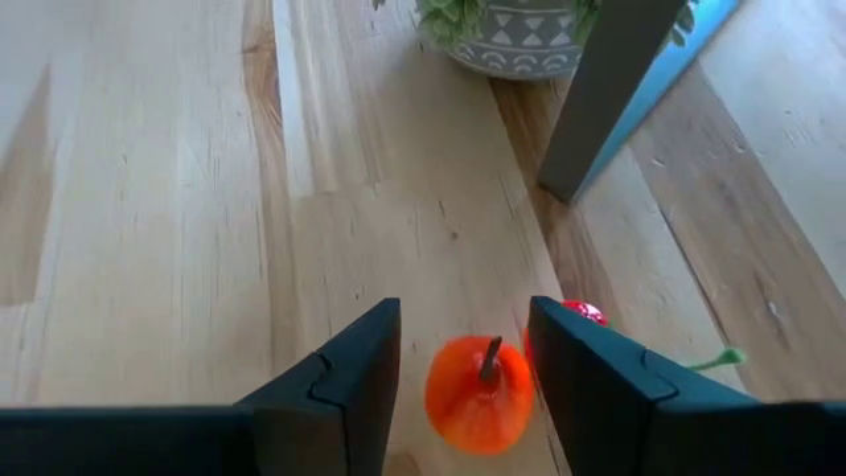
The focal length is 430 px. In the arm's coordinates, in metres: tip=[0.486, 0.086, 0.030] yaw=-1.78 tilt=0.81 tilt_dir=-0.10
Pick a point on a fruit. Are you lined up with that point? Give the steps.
Fruit: at (480, 389)
Where the gripper would land, going straight down: (475, 338)
Gap right in the picture ≈ 0.002 m
Gap up in the picture ≈ -0.017 m
Picture right, in the arm's axes = (cos(yaw), sin(yaw)) = (cos(-1.78), sin(-1.78)) = (-0.208, -0.978)
Picture up, in the arm's axes = (-sin(yaw), cos(yaw)) = (0.978, -0.208)
Move = gap right × picture right + gap up × picture up = 0.002 × (-0.208, -0.978) + (-0.017) × (0.978, -0.208) = (-0.017, 0.002) m
New position = tip + move = (0.486, 0.086) + (-0.017, 0.002) = (0.469, 0.088) m
Length of the move = √((-0.017)² + 0.002²) = 0.017 m
Lined up (within 0.02 m)? 0.017 < 0.02, so yes
